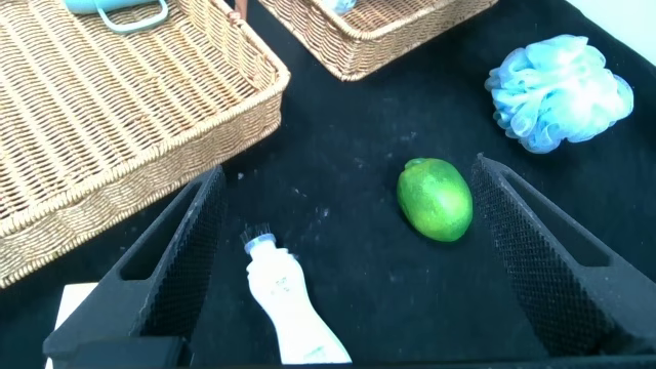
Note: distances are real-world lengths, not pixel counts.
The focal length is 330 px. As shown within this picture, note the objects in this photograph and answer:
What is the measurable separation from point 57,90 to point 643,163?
0.707 metres

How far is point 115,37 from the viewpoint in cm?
35.9

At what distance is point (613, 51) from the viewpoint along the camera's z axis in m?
0.565

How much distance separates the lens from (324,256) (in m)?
0.302

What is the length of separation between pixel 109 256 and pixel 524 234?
291 millimetres

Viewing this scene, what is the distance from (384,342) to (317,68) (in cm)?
31.2

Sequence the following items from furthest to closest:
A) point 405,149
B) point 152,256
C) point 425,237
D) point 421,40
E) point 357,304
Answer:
point 421,40 → point 405,149 → point 425,237 → point 357,304 → point 152,256

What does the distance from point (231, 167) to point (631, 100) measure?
0.442m

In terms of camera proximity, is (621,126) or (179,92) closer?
(179,92)

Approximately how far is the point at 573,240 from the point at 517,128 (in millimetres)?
350

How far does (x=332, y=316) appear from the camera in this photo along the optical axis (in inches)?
11.01

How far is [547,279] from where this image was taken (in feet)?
0.270

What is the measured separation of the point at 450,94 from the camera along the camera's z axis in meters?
0.435

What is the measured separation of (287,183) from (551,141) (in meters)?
0.307

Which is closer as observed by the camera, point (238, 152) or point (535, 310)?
point (535, 310)

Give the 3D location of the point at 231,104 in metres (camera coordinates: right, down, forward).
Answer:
(-0.096, -0.084, 0.352)

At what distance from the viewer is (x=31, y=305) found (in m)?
0.240

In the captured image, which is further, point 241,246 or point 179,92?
point 179,92

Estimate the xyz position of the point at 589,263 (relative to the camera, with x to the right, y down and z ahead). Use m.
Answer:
(0.064, 0.019, 0.078)

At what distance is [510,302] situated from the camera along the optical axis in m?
0.315

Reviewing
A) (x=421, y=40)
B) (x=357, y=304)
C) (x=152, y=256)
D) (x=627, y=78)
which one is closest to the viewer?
(x=152, y=256)

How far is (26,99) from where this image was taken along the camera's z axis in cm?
30.5

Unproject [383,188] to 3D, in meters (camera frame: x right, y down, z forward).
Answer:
(0.065, 0.005, 0.348)
